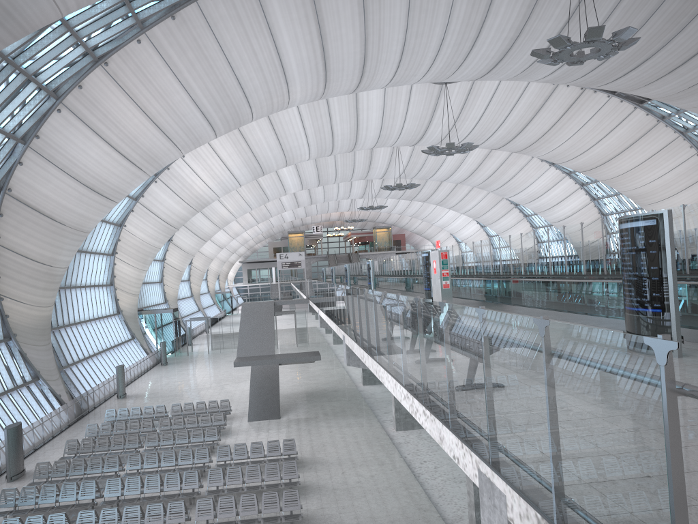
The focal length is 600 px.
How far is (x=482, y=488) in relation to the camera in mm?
4259

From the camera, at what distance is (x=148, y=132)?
27737 mm

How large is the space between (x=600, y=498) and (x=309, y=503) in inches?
605

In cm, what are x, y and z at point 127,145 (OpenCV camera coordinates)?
(-1011, -531, 2762)

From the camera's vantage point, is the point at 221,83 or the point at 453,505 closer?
the point at 453,505

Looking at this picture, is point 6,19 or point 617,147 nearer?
point 6,19

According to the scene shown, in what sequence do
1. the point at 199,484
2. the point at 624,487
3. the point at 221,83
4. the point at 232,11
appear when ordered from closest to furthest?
the point at 624,487 → the point at 199,484 → the point at 232,11 → the point at 221,83

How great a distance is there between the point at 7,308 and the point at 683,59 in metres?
35.5

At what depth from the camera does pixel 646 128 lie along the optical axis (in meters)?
46.6

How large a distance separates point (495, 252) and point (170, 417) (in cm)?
1580

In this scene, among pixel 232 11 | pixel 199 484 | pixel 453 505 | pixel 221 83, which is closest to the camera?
pixel 453 505

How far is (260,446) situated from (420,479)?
217 inches

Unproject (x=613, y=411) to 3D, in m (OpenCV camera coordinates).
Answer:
(1.07, 0.60, 2.45)

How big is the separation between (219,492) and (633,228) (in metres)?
13.4

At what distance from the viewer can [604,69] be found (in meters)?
33.1

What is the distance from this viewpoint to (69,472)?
1921 cm

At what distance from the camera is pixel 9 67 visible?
2029 centimetres

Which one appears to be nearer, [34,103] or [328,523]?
[328,523]

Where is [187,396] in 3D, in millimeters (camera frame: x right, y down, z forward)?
(-8945, 7432, 33541)

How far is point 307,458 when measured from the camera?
68.2 ft

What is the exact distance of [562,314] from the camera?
1301 centimetres

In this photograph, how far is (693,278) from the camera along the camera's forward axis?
1076 centimetres

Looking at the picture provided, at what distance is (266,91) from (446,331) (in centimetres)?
2651
